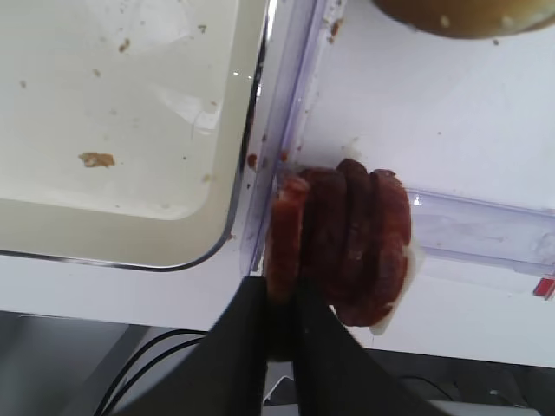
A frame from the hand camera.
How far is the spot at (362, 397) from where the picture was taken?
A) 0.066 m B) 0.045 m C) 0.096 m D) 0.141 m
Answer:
A
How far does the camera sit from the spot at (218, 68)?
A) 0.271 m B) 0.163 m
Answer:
B
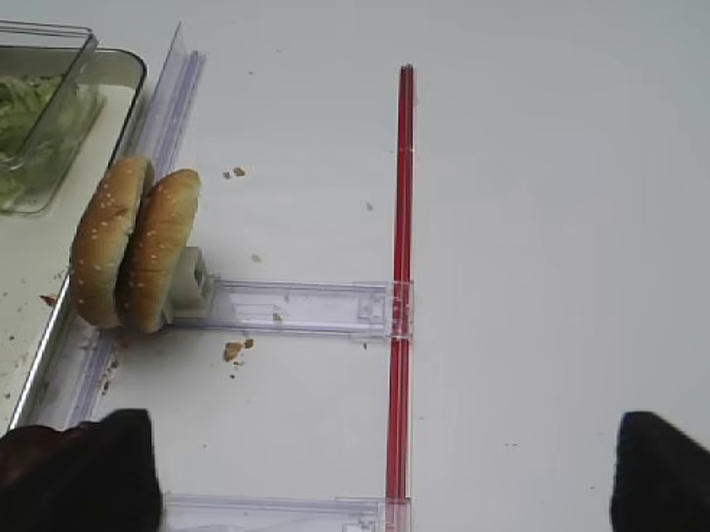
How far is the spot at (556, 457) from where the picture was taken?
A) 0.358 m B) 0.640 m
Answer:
A
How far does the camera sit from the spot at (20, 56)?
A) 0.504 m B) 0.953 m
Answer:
A
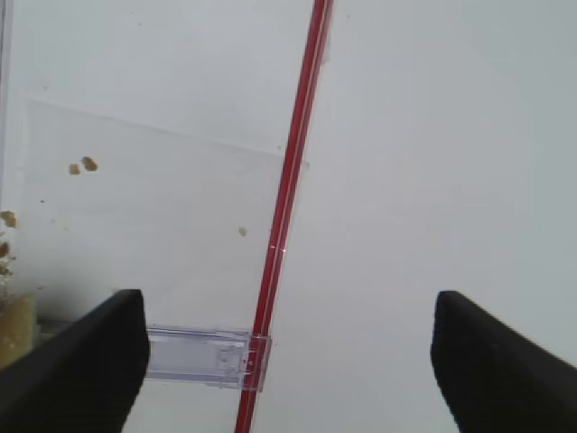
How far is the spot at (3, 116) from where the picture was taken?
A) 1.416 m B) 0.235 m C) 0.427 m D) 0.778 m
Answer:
B
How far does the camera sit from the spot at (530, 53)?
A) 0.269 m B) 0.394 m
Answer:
A
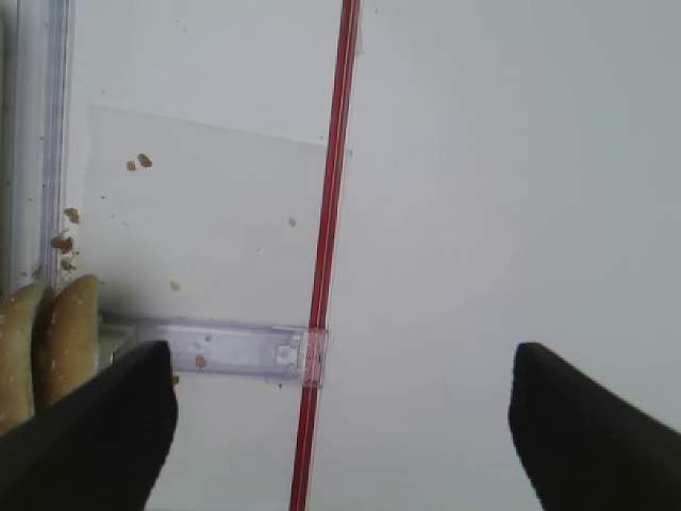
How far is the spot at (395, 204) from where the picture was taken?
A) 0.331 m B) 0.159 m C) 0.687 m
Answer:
A
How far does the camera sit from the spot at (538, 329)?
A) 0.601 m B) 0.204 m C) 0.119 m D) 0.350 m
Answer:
D
